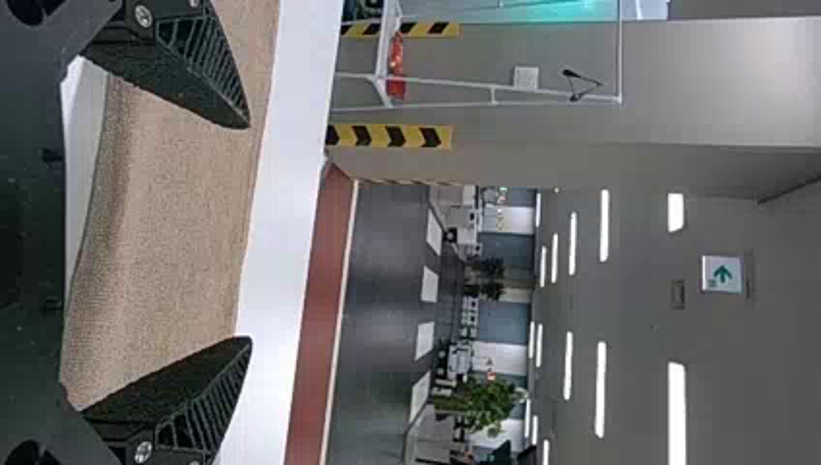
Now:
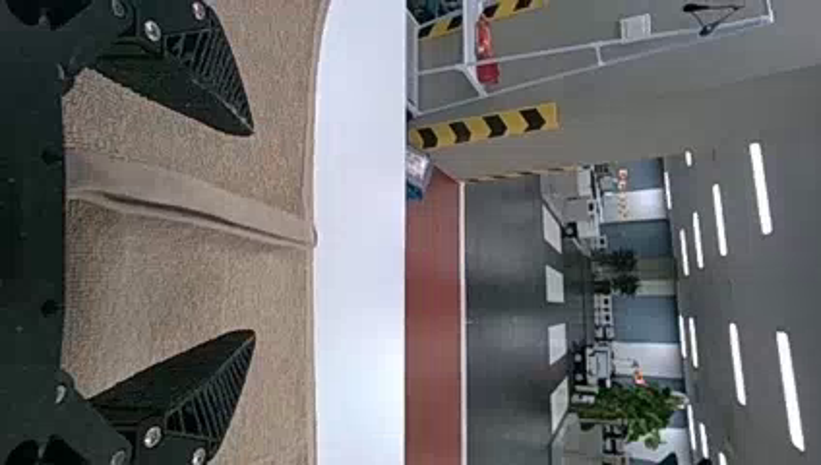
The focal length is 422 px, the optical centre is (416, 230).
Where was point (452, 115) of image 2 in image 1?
[356, 118]
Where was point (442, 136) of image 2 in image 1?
[344, 136]
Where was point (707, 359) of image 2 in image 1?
[547, 360]
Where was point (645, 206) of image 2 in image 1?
[518, 221]
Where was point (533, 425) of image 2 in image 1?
[393, 414]
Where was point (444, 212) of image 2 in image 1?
[336, 207]
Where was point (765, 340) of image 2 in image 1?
[590, 347]
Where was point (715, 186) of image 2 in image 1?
[573, 215]
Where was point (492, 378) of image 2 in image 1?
[361, 370]
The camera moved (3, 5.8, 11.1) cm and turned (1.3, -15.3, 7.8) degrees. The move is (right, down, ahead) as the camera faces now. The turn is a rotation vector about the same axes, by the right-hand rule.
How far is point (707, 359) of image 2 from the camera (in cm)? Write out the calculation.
In image 1: (547, 360)
Lens distortion: small
Corrected for the turn = (547, 360) rotated by (-1.3, 15.3, -7.8) degrees = (708, 359)
Shift in x = 708 - 707 = 1 px, too small to triangulate
Depth ≈ 865.7 cm
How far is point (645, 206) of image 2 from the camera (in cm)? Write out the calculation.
In image 1: (518, 221)
Lens distortion: small
Corrected for the turn = (518, 221) rotated by (-1.3, 15.3, -7.8) degrees = (647, 207)
Shift in x = 647 - 645 = 2 px, too small to triangulate
Depth ≈ 1221.9 cm
